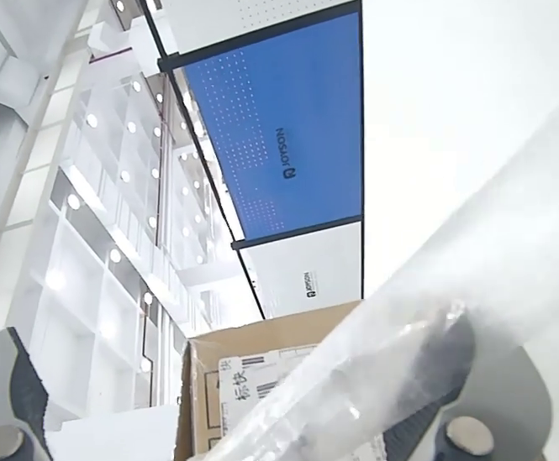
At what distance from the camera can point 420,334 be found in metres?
0.093

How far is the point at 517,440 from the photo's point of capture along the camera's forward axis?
7.3cm

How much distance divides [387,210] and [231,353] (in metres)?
0.221

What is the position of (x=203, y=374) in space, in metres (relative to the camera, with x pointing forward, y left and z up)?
(0.216, 0.043, -0.082)

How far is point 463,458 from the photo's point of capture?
6.8 centimetres

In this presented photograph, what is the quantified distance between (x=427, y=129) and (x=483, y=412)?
0.625 feet

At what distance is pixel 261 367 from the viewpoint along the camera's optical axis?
212 mm

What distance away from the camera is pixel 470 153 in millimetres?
192

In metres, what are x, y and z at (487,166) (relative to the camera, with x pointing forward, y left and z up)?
(0.179, -0.087, 0.025)

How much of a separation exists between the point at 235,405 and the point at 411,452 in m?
0.142

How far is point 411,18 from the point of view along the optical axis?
0.723 ft

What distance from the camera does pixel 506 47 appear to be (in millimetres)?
147

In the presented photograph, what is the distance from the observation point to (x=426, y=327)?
9.4 cm
